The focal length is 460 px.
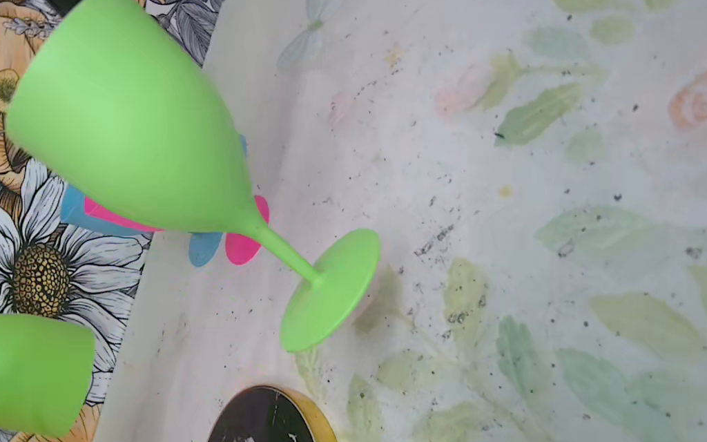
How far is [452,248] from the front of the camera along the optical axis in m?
0.328

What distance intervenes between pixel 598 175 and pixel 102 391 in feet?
2.212

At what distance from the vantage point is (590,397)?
0.252 m

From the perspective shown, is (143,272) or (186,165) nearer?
(186,165)

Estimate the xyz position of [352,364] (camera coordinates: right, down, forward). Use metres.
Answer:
(-0.004, 0.099, 0.348)

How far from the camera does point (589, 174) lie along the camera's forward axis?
290 millimetres

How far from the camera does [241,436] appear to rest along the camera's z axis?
0.367m

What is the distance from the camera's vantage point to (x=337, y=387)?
0.349 m

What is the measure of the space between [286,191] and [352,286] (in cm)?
25.6

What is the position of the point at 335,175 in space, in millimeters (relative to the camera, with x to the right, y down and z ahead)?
(-20, -39, 431)

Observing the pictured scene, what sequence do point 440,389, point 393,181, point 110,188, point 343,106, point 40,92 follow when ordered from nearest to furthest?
point 40,92
point 110,188
point 440,389
point 393,181
point 343,106

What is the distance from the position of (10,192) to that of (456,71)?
578 millimetres

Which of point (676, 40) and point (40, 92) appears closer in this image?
point (40, 92)

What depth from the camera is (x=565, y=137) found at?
0.306 meters

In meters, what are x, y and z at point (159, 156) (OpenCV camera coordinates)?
(-0.081, -0.026, 0.183)

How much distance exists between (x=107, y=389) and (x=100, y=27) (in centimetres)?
63.5

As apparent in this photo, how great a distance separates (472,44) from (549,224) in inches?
5.98

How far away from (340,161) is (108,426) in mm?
467

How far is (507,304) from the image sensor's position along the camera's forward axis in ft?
0.960

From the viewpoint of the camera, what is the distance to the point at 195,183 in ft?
0.644

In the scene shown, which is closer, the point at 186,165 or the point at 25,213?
the point at 186,165

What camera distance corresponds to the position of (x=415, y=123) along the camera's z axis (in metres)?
0.388

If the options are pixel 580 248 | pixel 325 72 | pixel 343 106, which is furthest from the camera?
pixel 325 72
